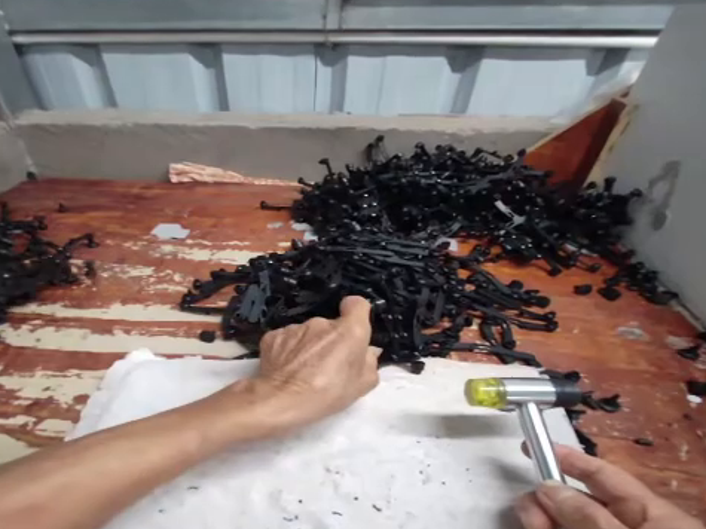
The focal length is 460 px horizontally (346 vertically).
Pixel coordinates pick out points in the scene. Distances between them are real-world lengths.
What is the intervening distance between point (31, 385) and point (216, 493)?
0.702 ft

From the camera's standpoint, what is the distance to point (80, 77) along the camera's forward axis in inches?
32.85

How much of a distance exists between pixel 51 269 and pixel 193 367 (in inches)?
11.02

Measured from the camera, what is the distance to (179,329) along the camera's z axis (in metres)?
0.42

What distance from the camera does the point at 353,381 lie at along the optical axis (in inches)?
10.86

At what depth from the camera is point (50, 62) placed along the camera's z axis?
0.81 m

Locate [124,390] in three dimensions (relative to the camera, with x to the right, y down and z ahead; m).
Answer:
(-0.178, 0.130, 0.328)

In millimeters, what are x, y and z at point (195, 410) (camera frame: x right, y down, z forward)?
(-84, 104, 228)

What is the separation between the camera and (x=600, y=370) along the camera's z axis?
1.369 ft

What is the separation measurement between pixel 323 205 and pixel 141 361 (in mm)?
364

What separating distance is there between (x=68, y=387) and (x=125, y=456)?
19.6cm

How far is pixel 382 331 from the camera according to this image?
365 millimetres

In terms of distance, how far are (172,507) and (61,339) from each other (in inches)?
10.01

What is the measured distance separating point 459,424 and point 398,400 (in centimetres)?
4.7

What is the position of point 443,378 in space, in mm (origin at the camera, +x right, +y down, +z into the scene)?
(71, 119, 360)

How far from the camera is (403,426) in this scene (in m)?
0.31

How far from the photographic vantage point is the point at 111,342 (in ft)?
1.30

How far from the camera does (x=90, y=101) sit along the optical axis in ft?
2.82
